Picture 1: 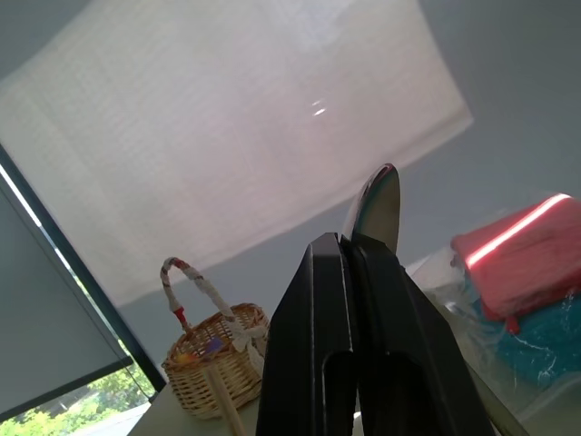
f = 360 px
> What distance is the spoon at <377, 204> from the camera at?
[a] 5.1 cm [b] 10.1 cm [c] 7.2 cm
[b] 10.1 cm
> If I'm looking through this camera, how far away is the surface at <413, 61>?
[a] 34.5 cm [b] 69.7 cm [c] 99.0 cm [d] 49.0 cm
[b] 69.7 cm
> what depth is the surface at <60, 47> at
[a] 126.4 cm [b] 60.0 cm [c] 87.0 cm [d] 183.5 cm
[c] 87.0 cm
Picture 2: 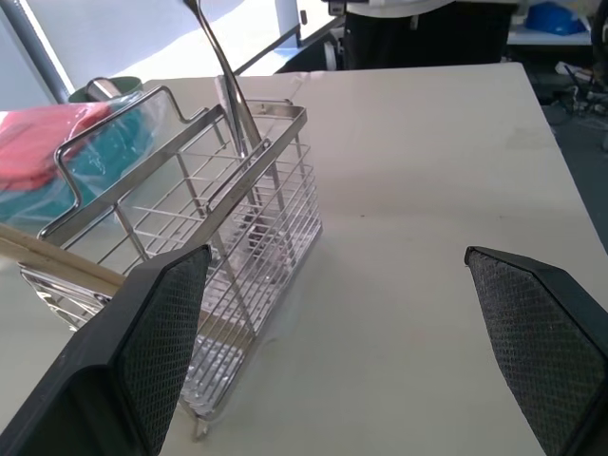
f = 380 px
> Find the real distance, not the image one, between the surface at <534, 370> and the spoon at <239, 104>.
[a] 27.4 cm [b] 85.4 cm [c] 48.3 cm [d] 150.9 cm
[a] 27.4 cm
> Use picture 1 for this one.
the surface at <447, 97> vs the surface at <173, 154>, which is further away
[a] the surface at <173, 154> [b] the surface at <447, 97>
[a] the surface at <173, 154>
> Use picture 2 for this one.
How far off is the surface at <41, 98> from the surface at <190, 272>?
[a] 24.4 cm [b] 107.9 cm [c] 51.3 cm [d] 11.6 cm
[b] 107.9 cm
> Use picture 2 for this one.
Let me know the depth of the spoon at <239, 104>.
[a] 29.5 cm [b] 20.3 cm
[a] 29.5 cm
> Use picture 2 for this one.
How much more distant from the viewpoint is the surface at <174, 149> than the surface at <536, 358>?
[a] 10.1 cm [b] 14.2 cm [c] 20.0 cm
[c] 20.0 cm
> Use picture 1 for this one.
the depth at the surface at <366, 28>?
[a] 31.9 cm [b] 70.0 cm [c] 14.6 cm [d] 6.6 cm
[b] 70.0 cm
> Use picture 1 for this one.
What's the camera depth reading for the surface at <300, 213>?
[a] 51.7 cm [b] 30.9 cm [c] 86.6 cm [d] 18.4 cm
[c] 86.6 cm
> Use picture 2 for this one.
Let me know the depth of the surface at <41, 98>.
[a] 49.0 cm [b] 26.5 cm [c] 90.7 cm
[c] 90.7 cm
